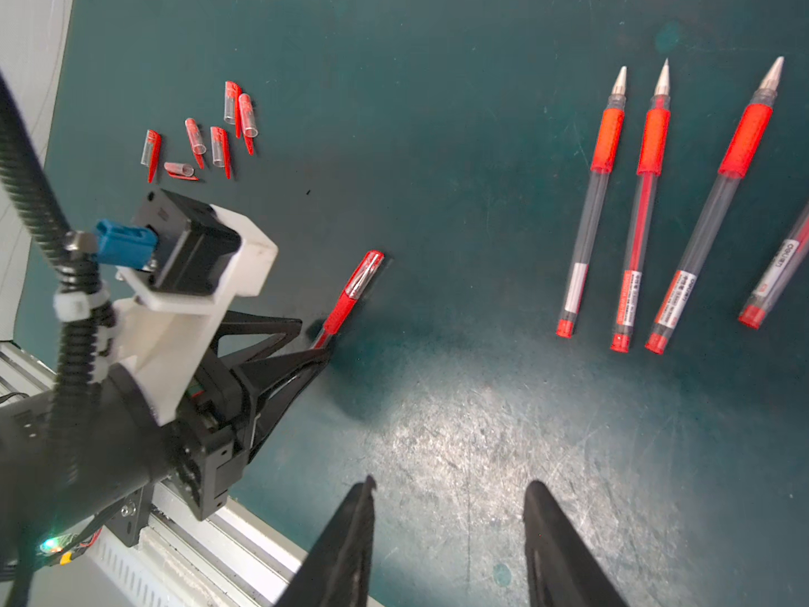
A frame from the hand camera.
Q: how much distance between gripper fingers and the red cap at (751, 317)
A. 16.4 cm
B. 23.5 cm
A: A
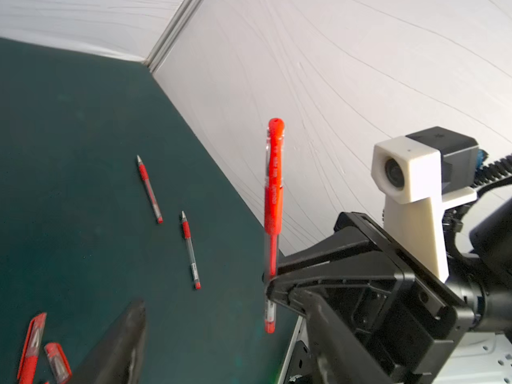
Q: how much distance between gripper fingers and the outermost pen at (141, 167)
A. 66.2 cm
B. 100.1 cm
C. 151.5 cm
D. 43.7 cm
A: D
